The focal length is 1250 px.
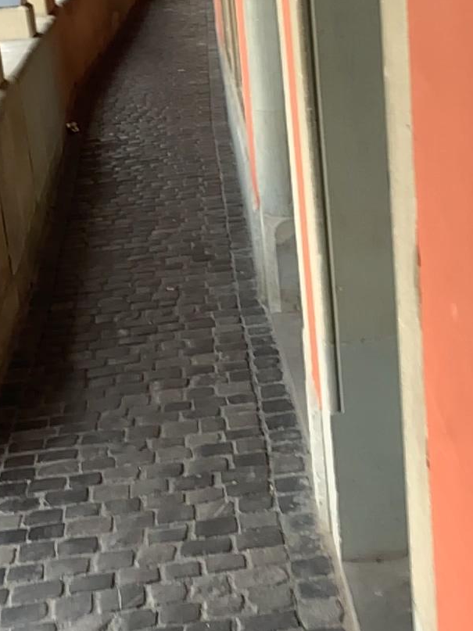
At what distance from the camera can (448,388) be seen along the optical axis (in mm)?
1155

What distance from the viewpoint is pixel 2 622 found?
278 centimetres

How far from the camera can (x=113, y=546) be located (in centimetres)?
305

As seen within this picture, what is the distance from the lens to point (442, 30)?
3.42 ft

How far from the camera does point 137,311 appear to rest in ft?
15.1

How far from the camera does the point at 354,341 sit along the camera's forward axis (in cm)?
274

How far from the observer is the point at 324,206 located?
2621 millimetres

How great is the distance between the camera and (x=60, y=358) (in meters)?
4.28

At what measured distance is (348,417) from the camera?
2.84 m
